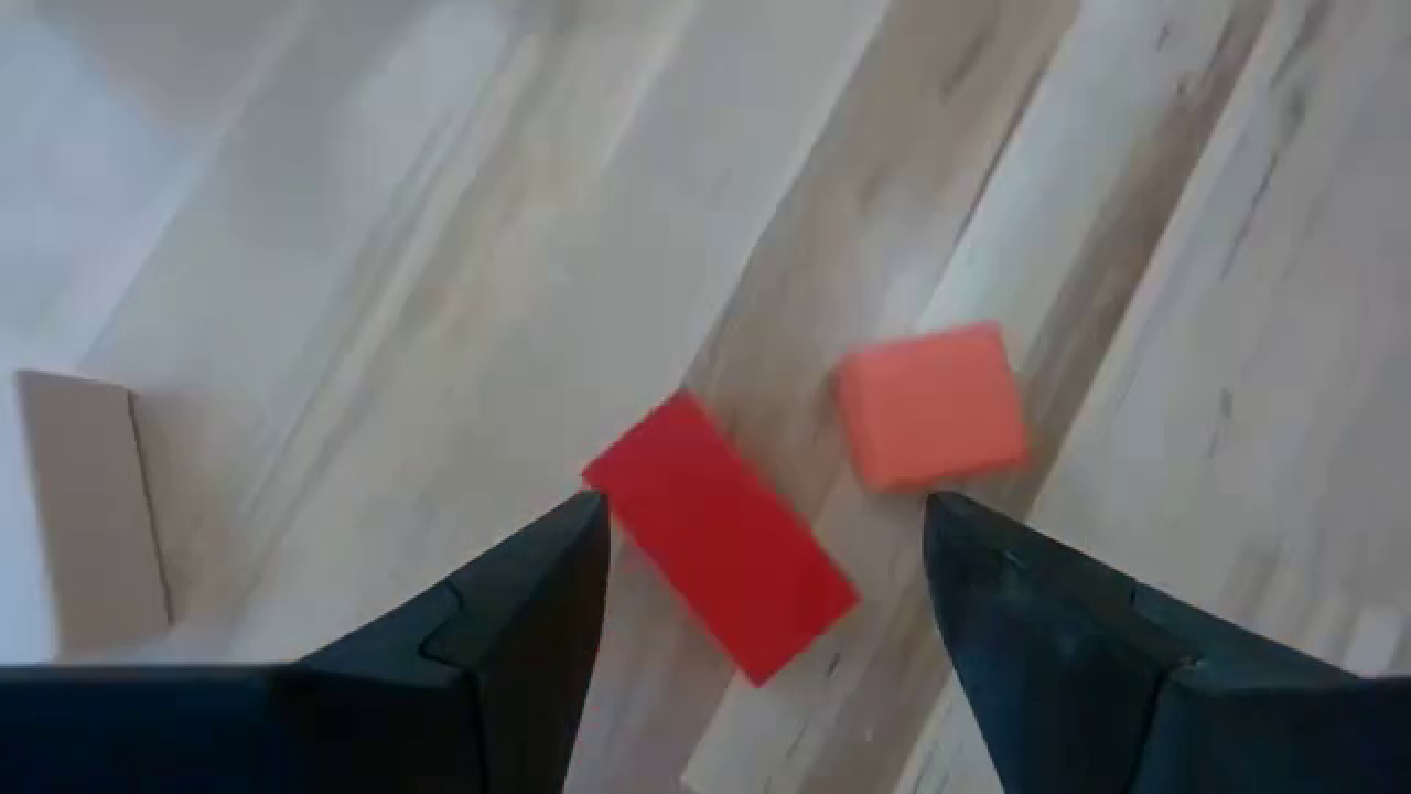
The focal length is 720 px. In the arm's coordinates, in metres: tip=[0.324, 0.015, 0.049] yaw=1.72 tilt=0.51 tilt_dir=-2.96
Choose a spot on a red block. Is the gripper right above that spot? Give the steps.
Red block: at (717, 537)
Going straight down, the gripper lands at: (762, 525)
Offset right in the image ≈ -0.009 m
Offset up in the image ≈ -0.003 m
Image right, in the arm's axes = (cos(yaw), sin(yaw)) = (cos(1.72), sin(1.72)) = (-0.149, 0.989)
Image up, in the arm's axes = (-sin(yaw), cos(yaw)) = (-0.989, -0.149)
Move = offset right × image right + offset up × image up = -0.009 × (-0.149, 0.989) + (-0.003) × (-0.989, -0.149) = (0.004, -0.008) m
Goal = tip + move = (0.324, 0.015) + (0.004, -0.008) = (0.328, 0.007) m
Distance to move = √(0.004² + (-0.008)²) = 0.009 m
Lined up (within 0.02 m)? 0.009 < 0.02, so yes
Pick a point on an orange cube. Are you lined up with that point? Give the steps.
Orange cube: at (931, 406)
Going straight down, the gripper lands at: (762, 525)
Offset right in the image ≈ 0.034 m
Offset up in the image ≈ 0.023 m
Image right, in the arm's axes = (cos(yaw), sin(yaw)) = (cos(1.72), sin(1.72)) = (-0.149, 0.989)
Image up, in the arm's axes = (-sin(yaw), cos(yaw)) = (-0.989, -0.149)
Move = offset right × image right + offset up × image up = 0.034 × (-0.149, 0.989) + 0.023 × (-0.989, -0.149) = (-0.028, 0.030) m
Goal = tip + move = (0.324, 0.015) + (-0.028, 0.030) = (0.296, 0.045) m
Distance to move = √((-0.028)² + 0.030²) = 0.041 m
Lined up (within 0.02 m)? 0.041 ≥ 0.02, so no
